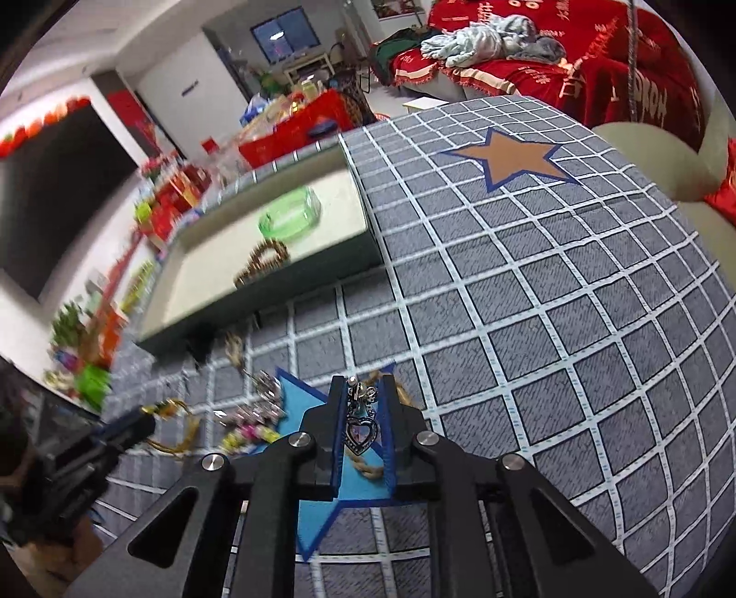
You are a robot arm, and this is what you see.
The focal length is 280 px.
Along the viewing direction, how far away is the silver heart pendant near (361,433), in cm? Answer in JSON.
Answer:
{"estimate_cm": 11.8}
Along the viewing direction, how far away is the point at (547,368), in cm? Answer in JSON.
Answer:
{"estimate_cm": 13.6}
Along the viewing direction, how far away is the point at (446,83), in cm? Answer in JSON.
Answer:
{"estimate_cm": 115.1}
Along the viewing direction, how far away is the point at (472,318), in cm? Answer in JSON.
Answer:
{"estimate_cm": 17.1}
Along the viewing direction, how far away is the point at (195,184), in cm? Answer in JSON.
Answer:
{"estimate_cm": 229.2}
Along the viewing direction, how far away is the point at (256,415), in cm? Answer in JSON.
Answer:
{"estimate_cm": 18.0}
